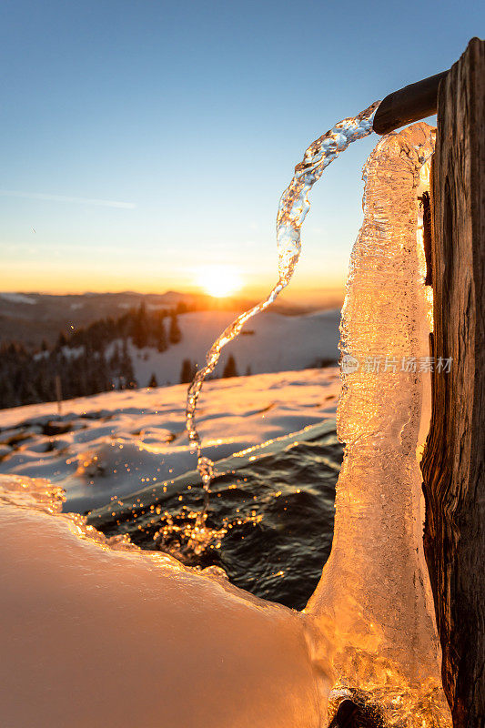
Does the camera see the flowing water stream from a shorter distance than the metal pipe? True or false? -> false
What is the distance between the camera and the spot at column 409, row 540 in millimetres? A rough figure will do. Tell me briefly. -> The camera sees the spot at column 409, row 540 at a depth of 506 mm.
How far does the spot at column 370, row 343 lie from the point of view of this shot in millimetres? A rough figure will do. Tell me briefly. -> Measured from the camera, the spot at column 370, row 343 is 534 mm away.
